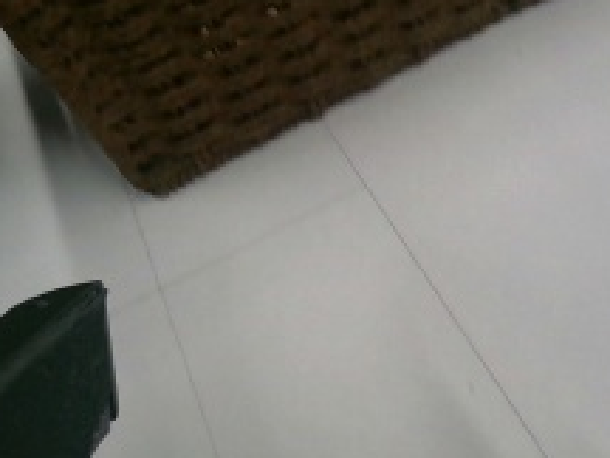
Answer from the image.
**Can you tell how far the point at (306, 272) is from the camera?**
9.2 inches.

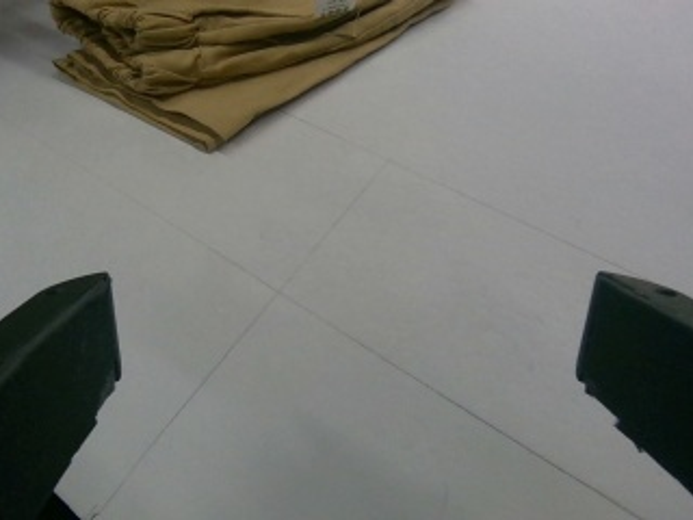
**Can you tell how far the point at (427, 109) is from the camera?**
10.5 inches.

